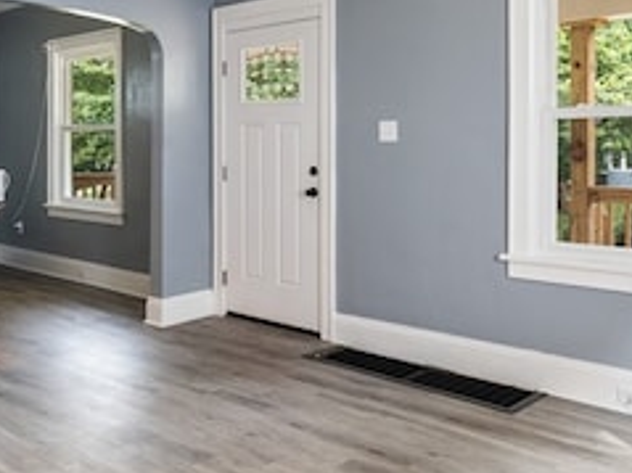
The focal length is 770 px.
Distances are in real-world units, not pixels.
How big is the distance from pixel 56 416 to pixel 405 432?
1518 mm

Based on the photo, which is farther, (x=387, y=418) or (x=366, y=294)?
(x=366, y=294)

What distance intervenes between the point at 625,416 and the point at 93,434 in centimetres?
228

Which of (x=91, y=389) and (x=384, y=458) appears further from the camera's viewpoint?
(x=91, y=389)

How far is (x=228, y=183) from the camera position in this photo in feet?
17.2

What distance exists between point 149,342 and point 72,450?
1625 millimetres

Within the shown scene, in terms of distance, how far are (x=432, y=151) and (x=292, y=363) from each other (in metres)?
1.37

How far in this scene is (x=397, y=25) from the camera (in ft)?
13.8

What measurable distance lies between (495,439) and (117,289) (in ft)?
12.5

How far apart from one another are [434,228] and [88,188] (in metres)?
3.75

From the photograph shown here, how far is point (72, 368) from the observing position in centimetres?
415

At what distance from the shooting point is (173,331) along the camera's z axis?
4.95 m

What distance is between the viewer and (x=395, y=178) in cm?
435

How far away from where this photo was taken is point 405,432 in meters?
3.39

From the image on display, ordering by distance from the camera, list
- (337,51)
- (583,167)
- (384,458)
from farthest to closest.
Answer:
(337,51) > (583,167) > (384,458)

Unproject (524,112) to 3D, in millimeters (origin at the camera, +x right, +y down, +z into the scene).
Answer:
(990, -613, 3781)

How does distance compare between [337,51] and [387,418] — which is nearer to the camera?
[387,418]

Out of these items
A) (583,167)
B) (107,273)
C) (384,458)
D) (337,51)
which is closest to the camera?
(384,458)

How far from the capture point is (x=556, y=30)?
3.73m

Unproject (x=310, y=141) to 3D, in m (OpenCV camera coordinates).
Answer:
(-0.05, -0.60, 4.75)

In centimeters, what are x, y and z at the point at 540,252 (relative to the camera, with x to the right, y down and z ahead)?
(105, 5, 385)

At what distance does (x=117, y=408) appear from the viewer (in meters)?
3.57

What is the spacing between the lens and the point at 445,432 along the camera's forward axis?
3402mm
